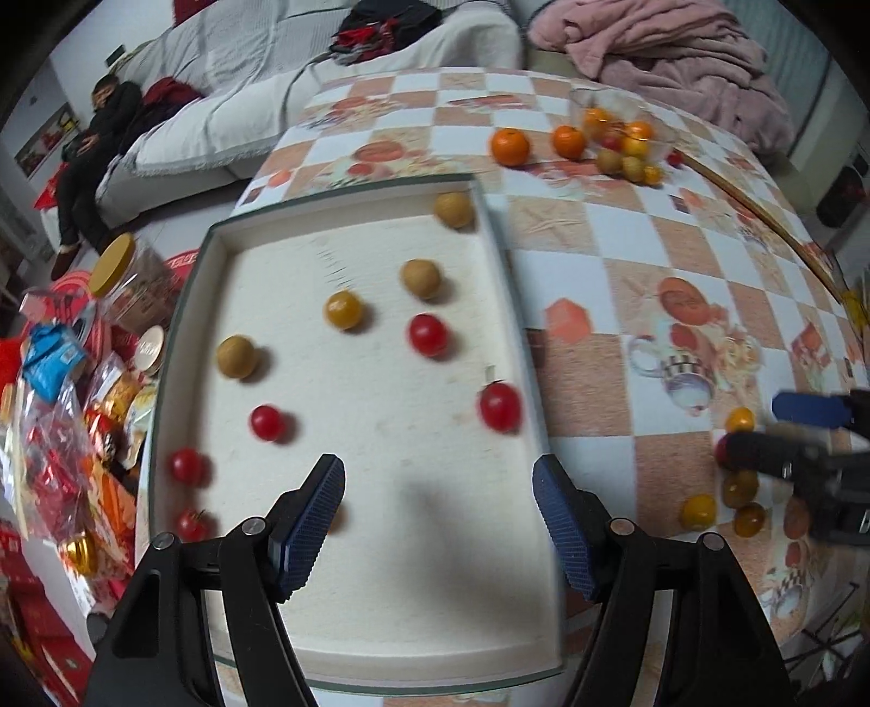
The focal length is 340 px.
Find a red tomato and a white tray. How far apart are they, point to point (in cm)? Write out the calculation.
Red tomato: at (428, 335), depth ≈ 16.9 cm
White tray: at (348, 626), depth ≈ 13.0 cm
Difference in the image plane ≈ 15.4 cm
Depth difference = 16.9 - 13.0 = 3.9 cm
Total distance = √(difference in the image plane² + depth difference²) = √(15.4² + 3.9²) = 15.9 cm
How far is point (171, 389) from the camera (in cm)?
16.1
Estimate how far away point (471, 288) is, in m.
0.202
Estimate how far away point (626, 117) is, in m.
0.273
